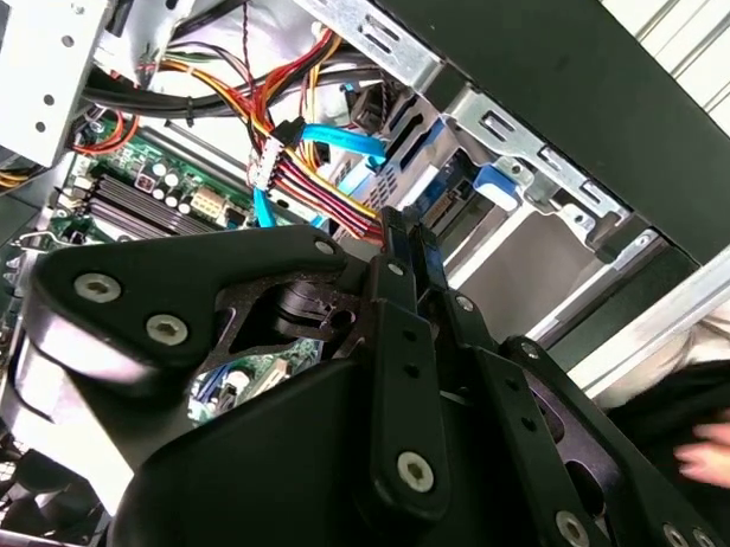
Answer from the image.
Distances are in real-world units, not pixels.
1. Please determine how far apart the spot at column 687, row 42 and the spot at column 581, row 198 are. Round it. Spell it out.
Twenty-two centimetres.
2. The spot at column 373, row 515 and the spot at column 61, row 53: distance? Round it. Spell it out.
Fifteen centimetres.
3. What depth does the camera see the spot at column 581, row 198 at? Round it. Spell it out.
Seventeen centimetres.
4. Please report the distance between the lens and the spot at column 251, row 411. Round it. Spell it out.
Seven centimetres.
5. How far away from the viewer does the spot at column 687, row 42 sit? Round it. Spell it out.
Thirty centimetres.
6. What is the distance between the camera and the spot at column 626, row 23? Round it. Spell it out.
Twenty-nine centimetres.
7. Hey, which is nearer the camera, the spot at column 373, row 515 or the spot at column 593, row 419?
The spot at column 373, row 515.
